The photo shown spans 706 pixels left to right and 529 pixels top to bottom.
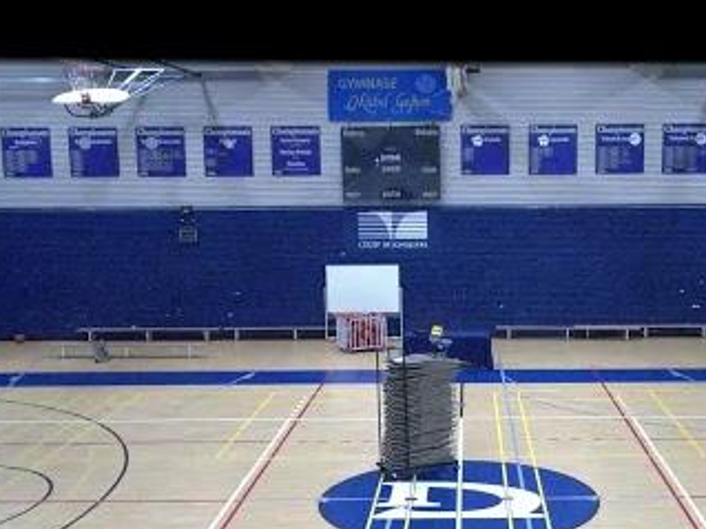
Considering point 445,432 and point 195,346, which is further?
point 195,346

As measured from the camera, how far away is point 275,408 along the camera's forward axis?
59.5 feet

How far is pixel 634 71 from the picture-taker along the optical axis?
24.4 metres

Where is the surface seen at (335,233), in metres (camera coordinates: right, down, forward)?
(-0.40, -0.73, 24.98)

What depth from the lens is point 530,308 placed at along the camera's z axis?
81.1ft

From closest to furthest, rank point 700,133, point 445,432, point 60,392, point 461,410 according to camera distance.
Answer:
1. point 445,432
2. point 461,410
3. point 60,392
4. point 700,133

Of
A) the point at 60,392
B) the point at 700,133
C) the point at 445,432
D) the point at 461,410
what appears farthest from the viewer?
the point at 700,133

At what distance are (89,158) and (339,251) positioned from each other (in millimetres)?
6298

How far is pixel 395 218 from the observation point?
81.6 feet

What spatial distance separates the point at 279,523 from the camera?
12122 mm

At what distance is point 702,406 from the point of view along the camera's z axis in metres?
17.4

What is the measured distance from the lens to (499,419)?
55.3 feet

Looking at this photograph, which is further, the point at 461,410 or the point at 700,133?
the point at 700,133

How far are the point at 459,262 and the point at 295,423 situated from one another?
890 cm

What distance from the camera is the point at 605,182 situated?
24.5 m

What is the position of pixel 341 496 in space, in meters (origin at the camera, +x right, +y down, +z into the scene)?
(-0.14, 2.93, 13.04)

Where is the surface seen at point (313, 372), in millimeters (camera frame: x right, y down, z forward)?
(-805, 2219, 21344)

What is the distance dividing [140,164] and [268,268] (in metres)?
3.89

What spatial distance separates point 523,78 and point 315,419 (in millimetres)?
11298

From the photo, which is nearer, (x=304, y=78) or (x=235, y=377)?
(x=235, y=377)

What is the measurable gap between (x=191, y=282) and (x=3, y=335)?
481cm

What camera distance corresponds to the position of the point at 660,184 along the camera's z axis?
24.4 meters

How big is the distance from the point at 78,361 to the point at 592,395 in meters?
11.4
